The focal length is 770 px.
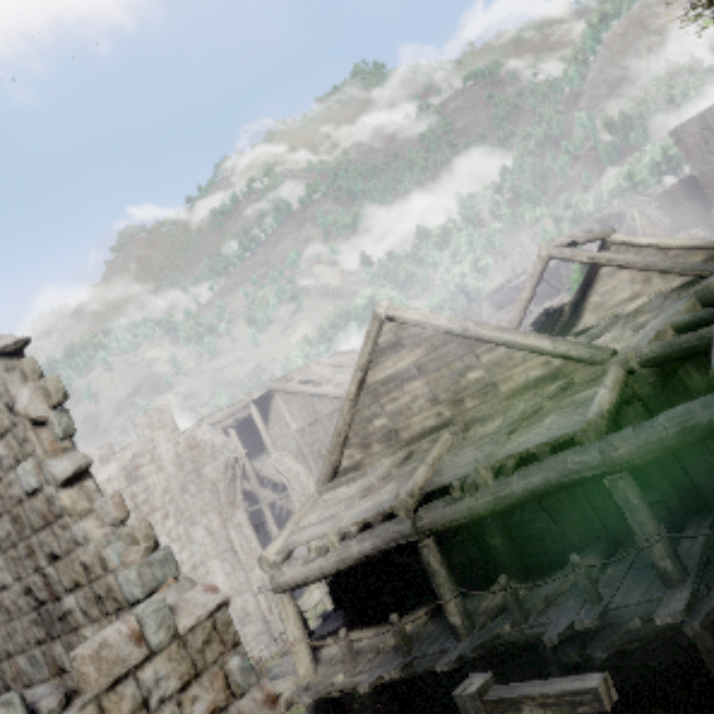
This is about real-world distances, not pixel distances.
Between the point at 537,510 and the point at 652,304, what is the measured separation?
27.5 feet

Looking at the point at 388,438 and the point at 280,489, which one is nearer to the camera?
the point at 388,438

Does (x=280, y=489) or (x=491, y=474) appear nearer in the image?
(x=491, y=474)

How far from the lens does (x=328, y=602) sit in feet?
91.8

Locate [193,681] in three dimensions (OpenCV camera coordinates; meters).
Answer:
(-1.59, 3.09, 8.47)

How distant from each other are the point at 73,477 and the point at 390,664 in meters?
8.76

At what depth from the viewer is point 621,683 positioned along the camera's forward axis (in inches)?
636

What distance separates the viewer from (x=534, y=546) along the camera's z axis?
16.7 metres

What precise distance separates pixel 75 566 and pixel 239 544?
2551cm

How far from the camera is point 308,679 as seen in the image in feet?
59.5

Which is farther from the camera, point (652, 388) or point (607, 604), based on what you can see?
point (652, 388)

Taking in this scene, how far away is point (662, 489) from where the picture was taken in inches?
576

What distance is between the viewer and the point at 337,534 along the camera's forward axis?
664 inches

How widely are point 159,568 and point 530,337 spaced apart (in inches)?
351

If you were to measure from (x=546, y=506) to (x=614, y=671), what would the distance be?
3.21 meters

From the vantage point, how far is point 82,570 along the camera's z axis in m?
9.87

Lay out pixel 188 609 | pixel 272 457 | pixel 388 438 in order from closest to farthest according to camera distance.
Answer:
pixel 188 609 < pixel 388 438 < pixel 272 457

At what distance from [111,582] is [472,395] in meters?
9.22

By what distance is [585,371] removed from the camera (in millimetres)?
15133

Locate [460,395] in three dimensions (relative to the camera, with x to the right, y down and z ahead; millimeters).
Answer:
(2276, 699, 17091)

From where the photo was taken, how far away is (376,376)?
1835 centimetres

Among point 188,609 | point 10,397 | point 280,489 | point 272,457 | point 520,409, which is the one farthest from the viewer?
point 280,489

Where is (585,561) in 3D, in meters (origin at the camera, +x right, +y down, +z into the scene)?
(4.21, 3.56, 14.97)
